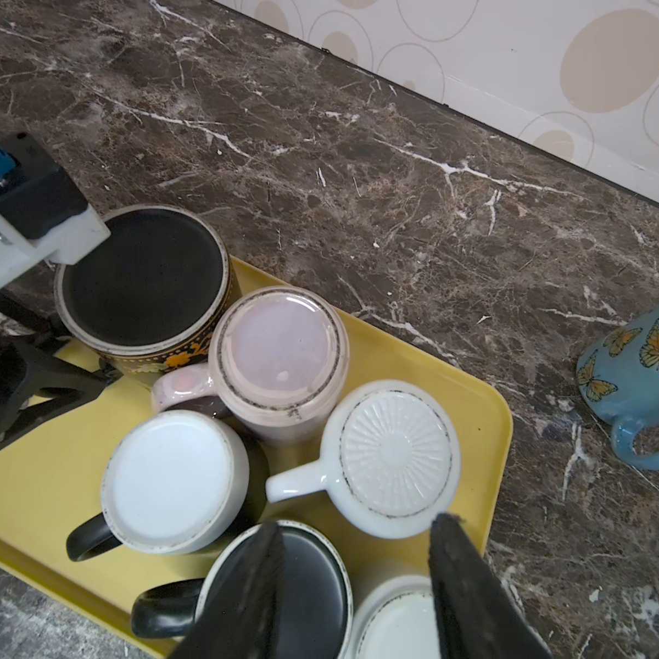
which direction does the adjacent pink mug near (278, 347) need to go to line up with the gripper, right or left as seen in the picture? Answer: right
Which side of the image would the upended dark mug near (143, 278) move toward on its way to the adjacent pink mug near (278, 347), the left or the right? Answer: right
Moving the gripper 6.1 cm ahead, are its fingertips carried past the adjacent pink mug near (278, 347)? Answer: no
